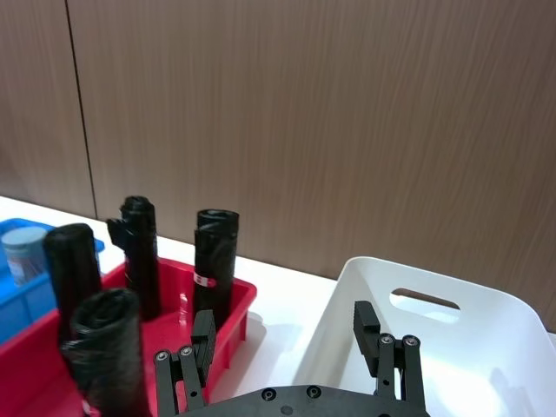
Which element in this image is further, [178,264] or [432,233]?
[432,233]

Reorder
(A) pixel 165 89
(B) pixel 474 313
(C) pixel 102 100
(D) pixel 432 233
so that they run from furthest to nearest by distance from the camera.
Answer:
(C) pixel 102 100 > (A) pixel 165 89 > (D) pixel 432 233 > (B) pixel 474 313

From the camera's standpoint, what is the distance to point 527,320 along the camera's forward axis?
0.34 m

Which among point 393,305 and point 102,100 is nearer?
point 393,305

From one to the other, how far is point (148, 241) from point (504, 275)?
1.579 feet

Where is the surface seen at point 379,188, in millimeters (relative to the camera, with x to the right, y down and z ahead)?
(148, -29, 491)

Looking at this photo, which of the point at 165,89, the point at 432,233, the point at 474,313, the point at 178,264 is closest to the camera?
the point at 474,313

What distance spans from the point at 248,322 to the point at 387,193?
0.870 feet

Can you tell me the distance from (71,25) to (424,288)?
654 mm

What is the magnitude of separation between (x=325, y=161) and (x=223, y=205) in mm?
191

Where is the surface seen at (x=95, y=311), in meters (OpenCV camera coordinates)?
(-0.119, 0.067, 0.223)

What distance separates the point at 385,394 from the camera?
0.383 feet

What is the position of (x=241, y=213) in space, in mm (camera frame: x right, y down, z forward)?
(-58, 7, 577)

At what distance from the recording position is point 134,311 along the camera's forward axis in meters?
0.23

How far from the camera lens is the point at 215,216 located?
366 millimetres

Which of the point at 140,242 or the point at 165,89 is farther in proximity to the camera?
the point at 165,89

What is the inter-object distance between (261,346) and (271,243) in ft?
0.64

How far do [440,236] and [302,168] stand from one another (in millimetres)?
221

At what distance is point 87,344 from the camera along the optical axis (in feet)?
0.67

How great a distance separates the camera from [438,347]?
1.341 feet

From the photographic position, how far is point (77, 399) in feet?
1.09

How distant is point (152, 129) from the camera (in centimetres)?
57.1

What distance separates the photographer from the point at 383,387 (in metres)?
0.12
